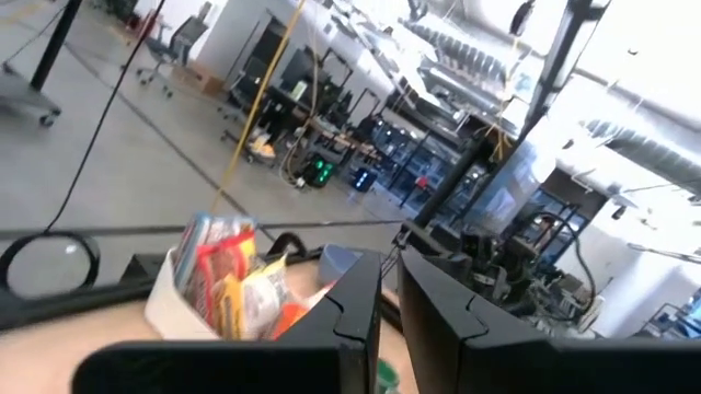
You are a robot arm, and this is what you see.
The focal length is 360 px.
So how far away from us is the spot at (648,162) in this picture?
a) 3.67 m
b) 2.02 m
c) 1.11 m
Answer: a
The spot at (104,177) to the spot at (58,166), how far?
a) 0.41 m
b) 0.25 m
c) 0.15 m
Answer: b
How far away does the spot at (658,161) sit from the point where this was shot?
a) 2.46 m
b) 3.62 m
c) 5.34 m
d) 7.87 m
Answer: b
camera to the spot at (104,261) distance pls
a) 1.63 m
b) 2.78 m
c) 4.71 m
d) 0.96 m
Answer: a
